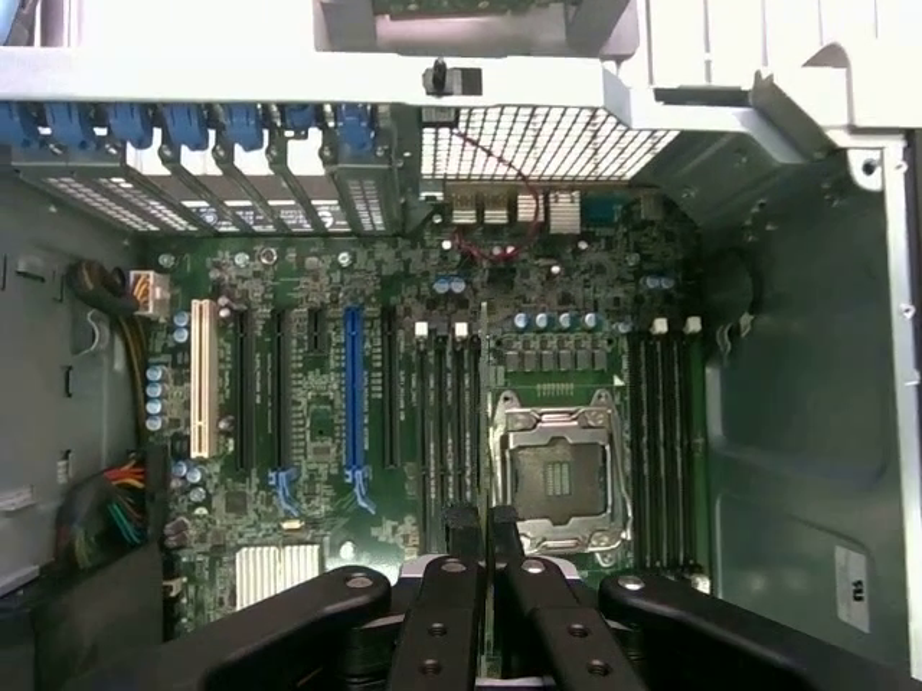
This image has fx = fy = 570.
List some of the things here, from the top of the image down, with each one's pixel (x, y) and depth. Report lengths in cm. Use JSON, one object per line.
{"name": "red wire", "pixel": [507, 254], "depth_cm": 32.7}
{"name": "black RAM slot", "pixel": [316, 317], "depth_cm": 32.1}
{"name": "black PCIe slot", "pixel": [280, 318], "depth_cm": 31.8}
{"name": "white PCI slot", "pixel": [203, 331], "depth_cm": 30.8}
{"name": "black PCIe slot", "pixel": [474, 344], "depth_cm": 32.8}
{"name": "black PCIe slot", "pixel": [244, 370], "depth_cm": 31.5}
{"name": "black RAM slot", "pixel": [391, 383], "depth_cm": 32.6}
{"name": "black PCIe slot", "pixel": [637, 385], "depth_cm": 33.6}
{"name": "green motherboard", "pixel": [369, 387], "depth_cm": 32.6}
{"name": "black RAM slot", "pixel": [458, 415], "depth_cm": 32.8}
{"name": "black PCIe slot", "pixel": [441, 426], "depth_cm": 32.7}
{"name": "black RAM slot", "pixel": [672, 454], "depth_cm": 33.5}
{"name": "blue PCIe slot", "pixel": [355, 467], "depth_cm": 31.1}
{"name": "silver CPU socket", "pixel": [564, 474], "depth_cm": 32.9}
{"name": "black PCIe slot", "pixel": [657, 508], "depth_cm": 33.3}
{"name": "colored cable bundle", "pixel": [124, 510], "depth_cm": 27.9}
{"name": "black RAM slot", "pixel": [430, 520], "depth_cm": 32.3}

